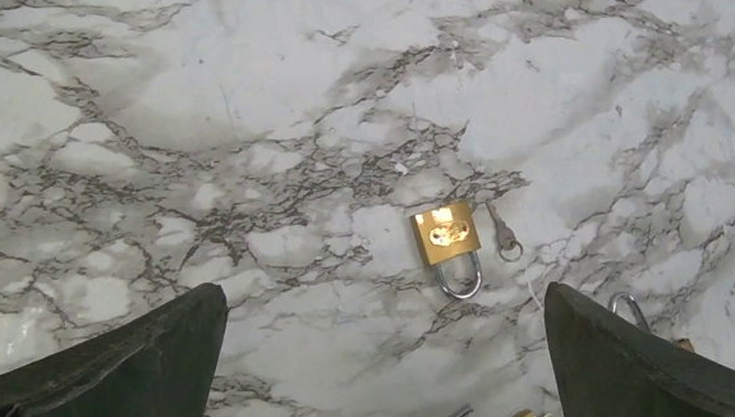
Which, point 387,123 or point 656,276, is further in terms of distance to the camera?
point 656,276

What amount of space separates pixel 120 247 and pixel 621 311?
0.32 meters

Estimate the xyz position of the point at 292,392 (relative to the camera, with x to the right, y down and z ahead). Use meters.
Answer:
(-0.039, 0.097, 0.292)

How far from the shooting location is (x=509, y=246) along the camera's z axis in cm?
34.9

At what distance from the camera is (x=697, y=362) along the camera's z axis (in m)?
0.09

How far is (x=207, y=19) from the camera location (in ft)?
1.02

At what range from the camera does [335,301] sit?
307mm

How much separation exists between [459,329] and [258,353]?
118 millimetres

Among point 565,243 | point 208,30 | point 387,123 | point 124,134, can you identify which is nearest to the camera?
point 124,134

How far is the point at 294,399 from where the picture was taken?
29.1cm

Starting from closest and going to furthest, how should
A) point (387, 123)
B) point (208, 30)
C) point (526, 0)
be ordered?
1. point (208, 30)
2. point (387, 123)
3. point (526, 0)

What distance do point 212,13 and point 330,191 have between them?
116 mm

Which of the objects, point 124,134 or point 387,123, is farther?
point 387,123

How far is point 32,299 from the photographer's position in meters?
0.26

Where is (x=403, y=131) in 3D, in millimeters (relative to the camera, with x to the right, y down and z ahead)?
(22, -47, 339)

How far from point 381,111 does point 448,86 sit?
5.1cm

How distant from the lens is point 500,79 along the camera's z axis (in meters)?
0.37

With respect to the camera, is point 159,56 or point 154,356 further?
point 159,56

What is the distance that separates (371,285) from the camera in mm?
315

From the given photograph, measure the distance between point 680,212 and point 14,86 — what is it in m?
0.43

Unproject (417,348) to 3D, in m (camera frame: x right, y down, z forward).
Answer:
(0.029, 0.081, 0.318)

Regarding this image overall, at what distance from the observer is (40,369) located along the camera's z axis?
0.09 meters

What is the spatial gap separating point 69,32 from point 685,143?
41.9 cm
